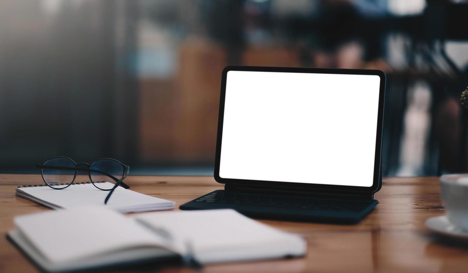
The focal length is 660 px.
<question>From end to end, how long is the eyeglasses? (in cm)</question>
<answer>Approximately 14.0 centimeters.</answer>
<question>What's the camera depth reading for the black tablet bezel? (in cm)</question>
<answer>Approximately 96.8 centimeters.</answer>
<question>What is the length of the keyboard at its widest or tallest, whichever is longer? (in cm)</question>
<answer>Approximately 25.0 centimeters.</answer>
